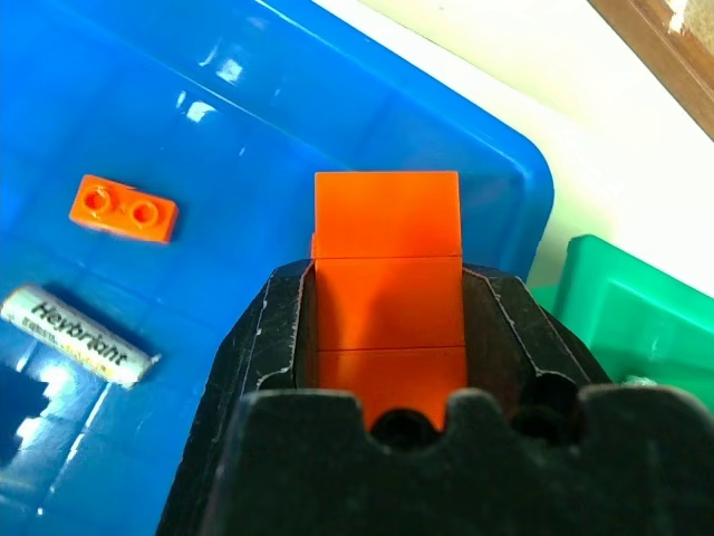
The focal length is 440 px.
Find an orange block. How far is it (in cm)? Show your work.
Position in the image: (107, 206)
Endpoints: (117, 233), (131, 187)
Span in the image = √((131 − 117)² + (233 − 187)²) = 48 px
Physical span ≈ 1.7 cm
Distance = focal length × physical span ÷ span in the image = 440 × 1.7 ÷ 48 = 15.6 cm
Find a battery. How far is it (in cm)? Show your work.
Position in the image: (34, 309)
Endpoints: (66, 355), (87, 319)
Span in the image = √((87 − 66)² + (355 − 319)²) = 42 px
Physical span ≈ 1.3 cm
Distance = focal length × physical span ÷ span in the image = 440 × 1.3 ÷ 42 = 13.6 cm
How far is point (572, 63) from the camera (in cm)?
22.8
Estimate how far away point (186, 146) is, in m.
0.165
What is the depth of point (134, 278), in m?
0.153
